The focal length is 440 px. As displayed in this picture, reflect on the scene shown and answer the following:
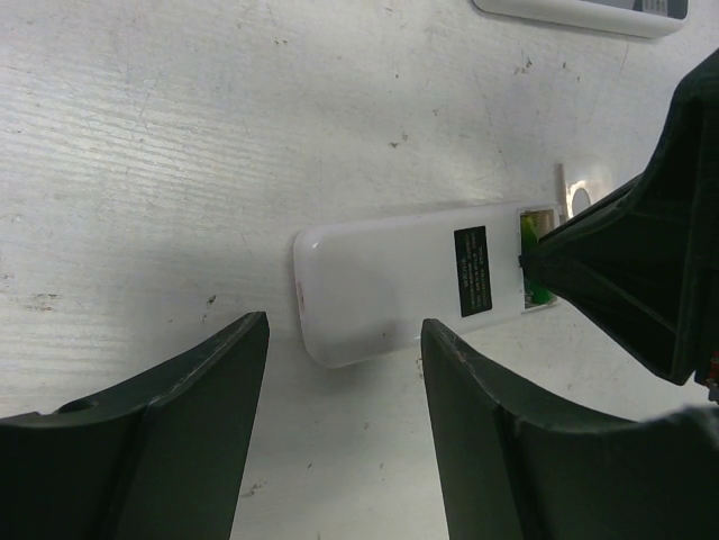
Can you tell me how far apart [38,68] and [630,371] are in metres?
0.316

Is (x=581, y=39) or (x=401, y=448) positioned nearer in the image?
(x=401, y=448)

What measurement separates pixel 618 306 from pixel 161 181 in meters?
0.175

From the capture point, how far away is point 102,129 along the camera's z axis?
0.145 meters

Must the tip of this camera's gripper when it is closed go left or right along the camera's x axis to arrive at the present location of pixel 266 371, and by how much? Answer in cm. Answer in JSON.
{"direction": "left", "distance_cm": 3.1}

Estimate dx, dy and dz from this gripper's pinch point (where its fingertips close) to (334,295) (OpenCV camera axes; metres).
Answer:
(-0.004, -0.010, 0.015)

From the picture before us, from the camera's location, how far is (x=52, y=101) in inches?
5.48

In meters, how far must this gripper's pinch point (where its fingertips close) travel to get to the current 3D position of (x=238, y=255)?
0.049

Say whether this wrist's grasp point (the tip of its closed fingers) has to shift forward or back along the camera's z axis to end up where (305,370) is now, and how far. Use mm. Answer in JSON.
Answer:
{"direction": "forward", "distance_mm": 31}

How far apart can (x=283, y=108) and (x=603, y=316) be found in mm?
148

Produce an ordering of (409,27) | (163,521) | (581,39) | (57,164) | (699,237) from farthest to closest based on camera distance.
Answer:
(581,39)
(409,27)
(57,164)
(699,237)
(163,521)

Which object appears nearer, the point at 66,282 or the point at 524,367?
the point at 66,282

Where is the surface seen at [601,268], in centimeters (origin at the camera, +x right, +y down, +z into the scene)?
(9.0, -0.3, 16.2)

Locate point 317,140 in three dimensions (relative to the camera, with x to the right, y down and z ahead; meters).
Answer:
(-0.016, -0.053, 0.174)

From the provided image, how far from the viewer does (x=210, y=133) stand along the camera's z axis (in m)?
0.159

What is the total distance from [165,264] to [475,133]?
0.145 meters

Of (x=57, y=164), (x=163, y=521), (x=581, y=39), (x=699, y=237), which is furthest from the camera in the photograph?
(x=581, y=39)

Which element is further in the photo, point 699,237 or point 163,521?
point 699,237

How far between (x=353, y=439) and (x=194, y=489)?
112 mm

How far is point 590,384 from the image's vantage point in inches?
9.79

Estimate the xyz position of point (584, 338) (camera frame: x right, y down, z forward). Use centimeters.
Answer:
(12.6, 3.5, 24.4)

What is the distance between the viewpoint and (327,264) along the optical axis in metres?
0.162

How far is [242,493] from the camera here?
0.175m

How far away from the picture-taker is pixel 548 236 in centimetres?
19.8

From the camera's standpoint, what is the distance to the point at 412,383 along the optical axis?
0.662ft

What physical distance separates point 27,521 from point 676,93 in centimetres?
13.8

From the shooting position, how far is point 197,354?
105 millimetres
